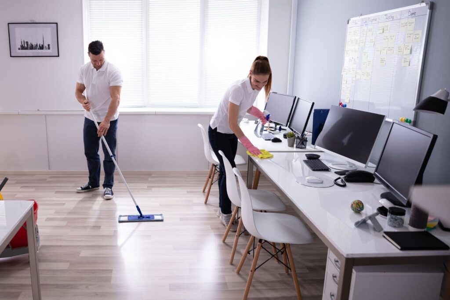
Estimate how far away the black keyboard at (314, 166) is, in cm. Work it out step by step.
Edge pixels: (303, 160), (330, 170)
Real size ≈ 20.6 cm
Apparent size = √((330 − 303)² + (170 − 160)²) = 29 px
Focal length ≈ 370 px
Distance = focal length × real size ÷ apparent size = 370 × 20.6 ÷ 29 = 262.8 cm
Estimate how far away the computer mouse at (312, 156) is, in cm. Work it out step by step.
Edge pixels: (305, 156), (320, 156)
Real size ≈ 11.7 cm
Apparent size = 320 − 305 = 15 px
Distance = focal length × real size ÷ apparent size = 370 × 11.7 ÷ 15 = 288.6 cm
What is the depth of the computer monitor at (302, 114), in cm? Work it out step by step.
Edge pixels: (306, 100), (294, 132)
Real size ≈ 32.7 cm
Apparent size = √((306 − 294)² + (132 − 100)²) = 34 px
Distance = focal length × real size ÷ apparent size = 370 × 32.7 ÷ 34 = 355.9 cm
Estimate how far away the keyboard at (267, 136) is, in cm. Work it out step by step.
Edge pixels: (261, 136), (274, 136)
Real size ≈ 13.2 cm
Apparent size = 274 − 261 = 13 px
Distance = focal length × real size ÷ apparent size = 370 × 13.2 ÷ 13 = 375.7 cm
